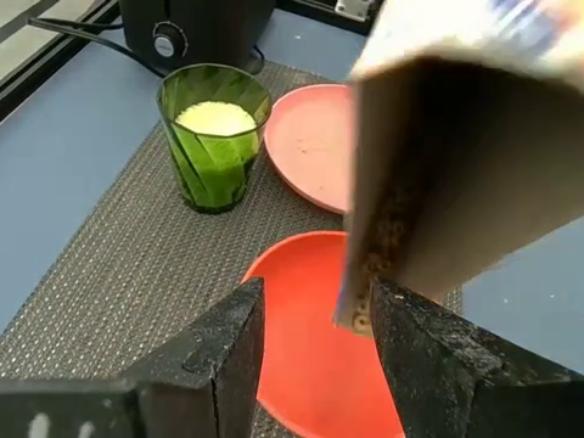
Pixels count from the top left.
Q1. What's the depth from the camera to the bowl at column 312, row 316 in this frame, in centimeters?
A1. 32.0 centimeters

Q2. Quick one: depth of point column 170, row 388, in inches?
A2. 1.7 inches

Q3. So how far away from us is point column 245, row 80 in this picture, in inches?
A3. 13.3 inches

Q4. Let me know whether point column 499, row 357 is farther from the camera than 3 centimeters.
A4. yes

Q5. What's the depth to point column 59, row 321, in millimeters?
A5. 295 millimeters

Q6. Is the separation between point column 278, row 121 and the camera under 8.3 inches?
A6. no

